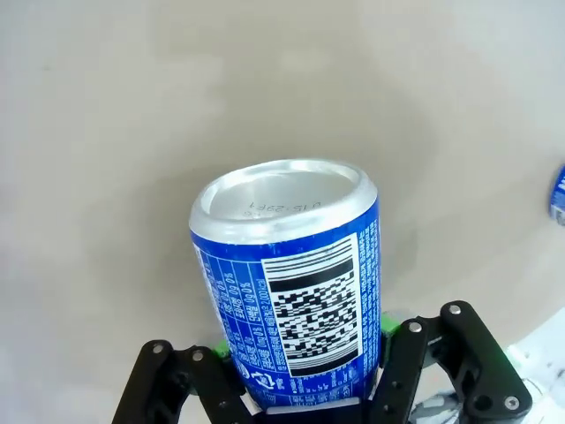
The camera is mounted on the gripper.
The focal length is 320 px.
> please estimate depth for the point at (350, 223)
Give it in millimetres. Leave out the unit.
77
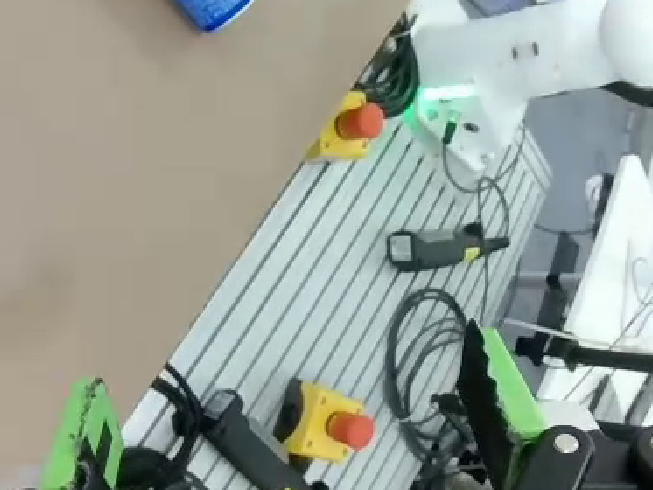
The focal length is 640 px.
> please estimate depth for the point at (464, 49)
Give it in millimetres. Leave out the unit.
772
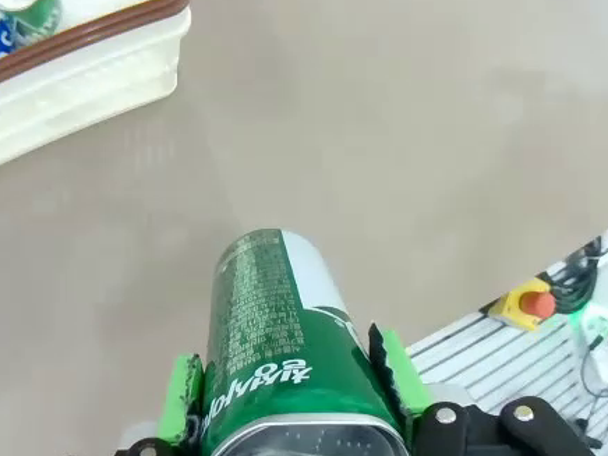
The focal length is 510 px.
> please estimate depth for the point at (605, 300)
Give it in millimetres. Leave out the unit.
739
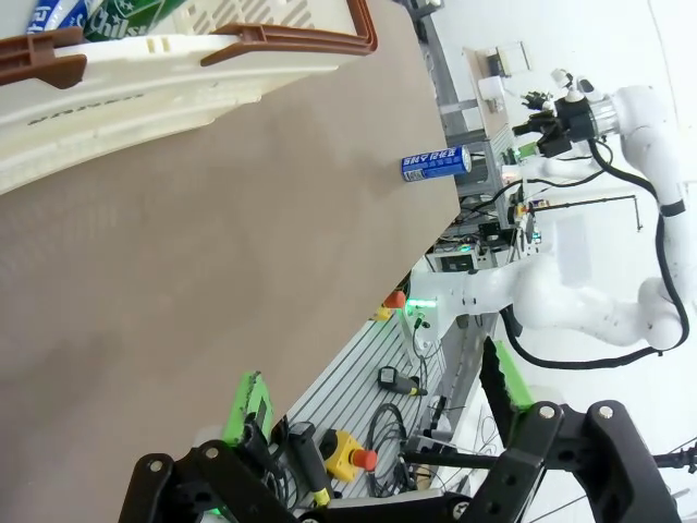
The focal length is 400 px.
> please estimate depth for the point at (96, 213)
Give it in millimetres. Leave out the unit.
276
